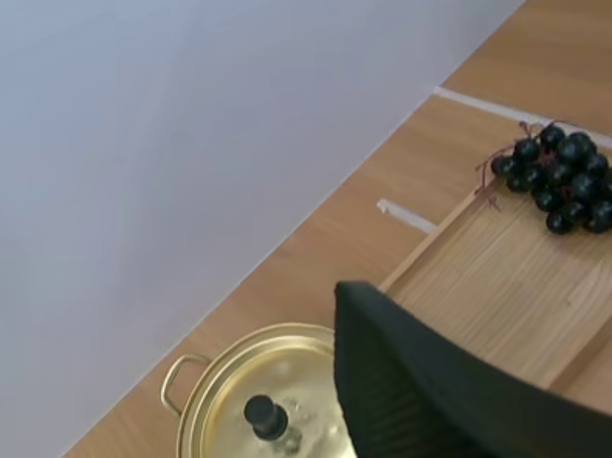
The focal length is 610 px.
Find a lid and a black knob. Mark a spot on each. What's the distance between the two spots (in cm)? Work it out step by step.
Lid: at (265, 451), depth ≈ 43.7 cm
Black knob: at (268, 420), depth ≈ 42.9 cm
Difference across the image ≈ 2.6 cm
Depth difference = 43.7 - 42.9 = 0.8 cm
Straight-line distance = √(difference across the image² + depth difference²) = √(2.6² + 0.8²) = 2.7 cm
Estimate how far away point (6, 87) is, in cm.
46.0
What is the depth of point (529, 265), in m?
0.511
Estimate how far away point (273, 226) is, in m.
0.666
